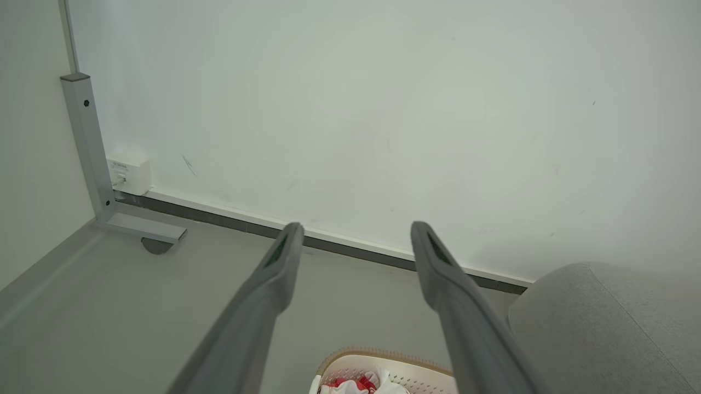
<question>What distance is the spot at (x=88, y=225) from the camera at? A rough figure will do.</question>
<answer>Close to 57 centimeters.</answer>
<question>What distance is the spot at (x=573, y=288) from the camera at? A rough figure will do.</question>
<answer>Close to 53 centimeters.</answer>
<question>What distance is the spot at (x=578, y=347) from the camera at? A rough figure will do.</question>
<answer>Close to 47 centimeters.</answer>
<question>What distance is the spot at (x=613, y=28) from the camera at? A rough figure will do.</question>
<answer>Close to 50 centimeters.</answer>
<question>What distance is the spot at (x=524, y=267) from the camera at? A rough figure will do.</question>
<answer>Close to 86 centimeters.</answer>
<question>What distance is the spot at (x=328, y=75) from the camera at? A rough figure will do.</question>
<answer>Close to 57 centimeters.</answer>
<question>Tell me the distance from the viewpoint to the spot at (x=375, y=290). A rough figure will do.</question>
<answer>Its depth is about 76 centimeters.</answer>
